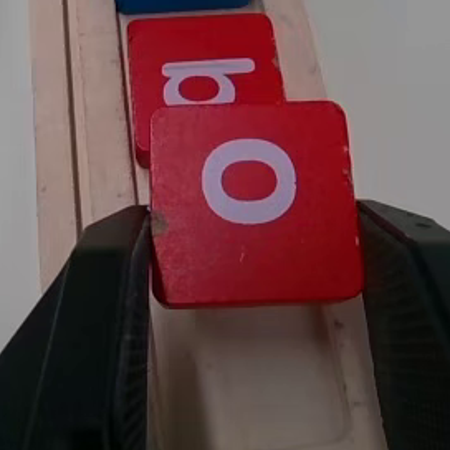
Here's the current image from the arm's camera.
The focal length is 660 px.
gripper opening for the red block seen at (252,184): 2.9 centimetres.
